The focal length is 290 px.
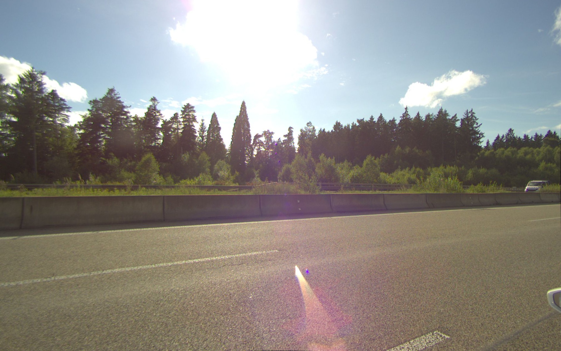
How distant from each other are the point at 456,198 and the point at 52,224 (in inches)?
795

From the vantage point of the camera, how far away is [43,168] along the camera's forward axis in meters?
57.5

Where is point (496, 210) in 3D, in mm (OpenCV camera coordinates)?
(10912, 1620, 14687)

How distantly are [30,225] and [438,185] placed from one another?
63.7 feet

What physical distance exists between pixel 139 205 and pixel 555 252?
10.9m

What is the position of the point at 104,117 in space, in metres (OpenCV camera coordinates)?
(-38.40, -12.46, 62.07)

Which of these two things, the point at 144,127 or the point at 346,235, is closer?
the point at 346,235

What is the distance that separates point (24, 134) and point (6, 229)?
60917 millimetres

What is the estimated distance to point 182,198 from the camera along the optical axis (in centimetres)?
979

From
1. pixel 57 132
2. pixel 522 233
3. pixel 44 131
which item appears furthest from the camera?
pixel 57 132

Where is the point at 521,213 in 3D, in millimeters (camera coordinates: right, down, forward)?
(11353, 1642, 13677)

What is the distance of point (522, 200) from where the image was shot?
73.5 feet

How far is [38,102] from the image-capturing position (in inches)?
2120

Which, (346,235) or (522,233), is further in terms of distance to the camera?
(522,233)

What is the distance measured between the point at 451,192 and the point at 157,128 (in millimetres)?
69150

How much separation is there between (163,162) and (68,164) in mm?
16628

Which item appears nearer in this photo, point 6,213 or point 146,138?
point 6,213

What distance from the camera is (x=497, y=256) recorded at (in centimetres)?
575

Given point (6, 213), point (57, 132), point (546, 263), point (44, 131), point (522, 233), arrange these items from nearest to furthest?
1. point (546, 263)
2. point (6, 213)
3. point (522, 233)
4. point (44, 131)
5. point (57, 132)

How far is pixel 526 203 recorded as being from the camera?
20.3 metres

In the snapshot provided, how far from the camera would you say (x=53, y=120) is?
59422 mm

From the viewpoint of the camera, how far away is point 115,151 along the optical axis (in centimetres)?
6285

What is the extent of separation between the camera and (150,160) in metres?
32.2
